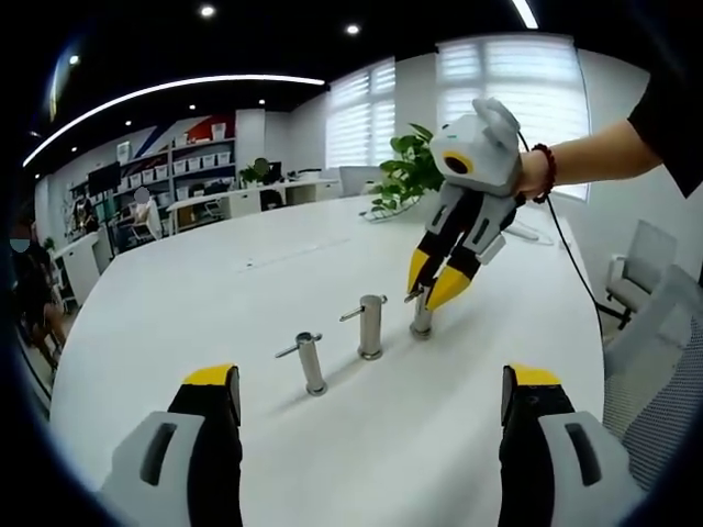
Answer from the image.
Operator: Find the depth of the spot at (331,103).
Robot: 3.910 m
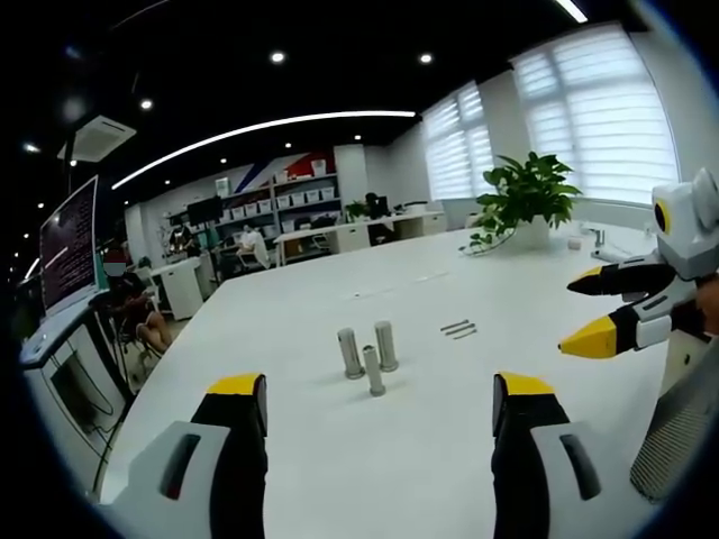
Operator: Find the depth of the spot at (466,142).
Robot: 3.209 m
